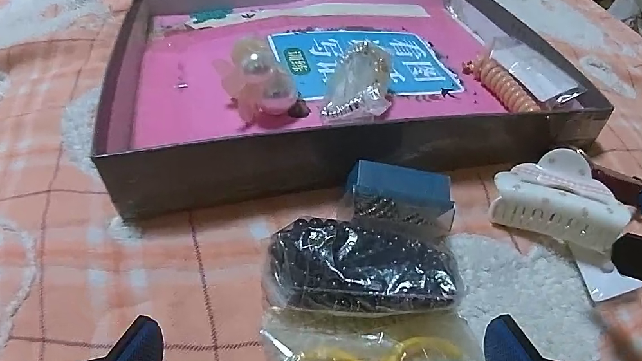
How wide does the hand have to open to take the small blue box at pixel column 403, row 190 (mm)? ~22 millimetres
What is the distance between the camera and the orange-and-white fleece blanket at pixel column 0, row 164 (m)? ~0.183 metres
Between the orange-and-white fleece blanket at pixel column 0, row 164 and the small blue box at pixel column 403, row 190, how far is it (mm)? ~231 millimetres
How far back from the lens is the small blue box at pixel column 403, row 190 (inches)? ~6.1 inches
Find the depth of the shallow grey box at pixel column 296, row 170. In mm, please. ~172 millimetres
